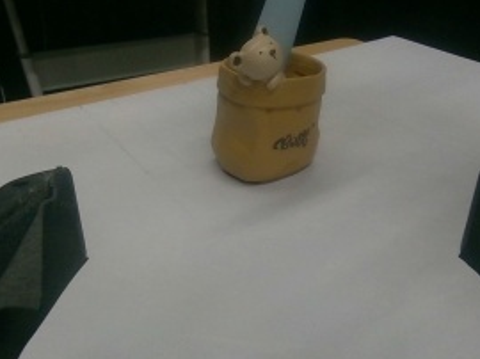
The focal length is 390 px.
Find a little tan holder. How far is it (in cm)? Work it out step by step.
Location: (265, 135)
Opposite edges: (218, 112), (317, 121)
Apparent size = √((317 - 218)² + (121 - 112)²) = 99 px
Real size ≈ 7.3 cm
Distance = focal length × real size / apparent size = 390 × 7.3 / 99 = 28.8 cm
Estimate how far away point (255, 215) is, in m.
0.263
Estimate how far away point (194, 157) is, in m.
0.321
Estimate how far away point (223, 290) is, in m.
0.210
